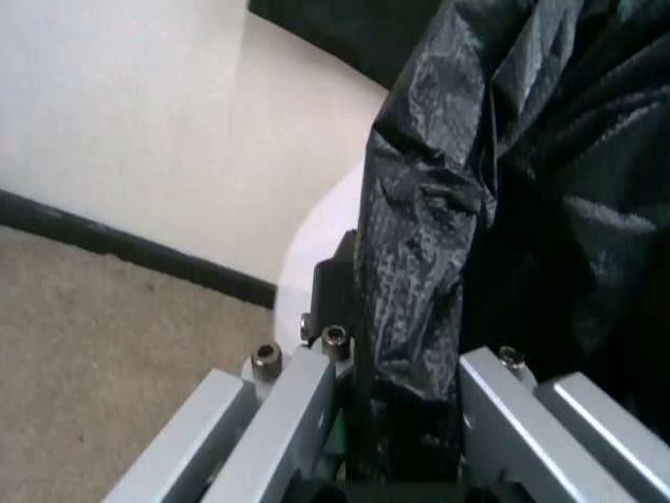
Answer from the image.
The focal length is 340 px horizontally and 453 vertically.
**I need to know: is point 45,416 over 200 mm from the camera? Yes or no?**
yes

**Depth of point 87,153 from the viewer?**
48.3 cm

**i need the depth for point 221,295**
66.3 cm

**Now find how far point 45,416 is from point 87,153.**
27.1 cm

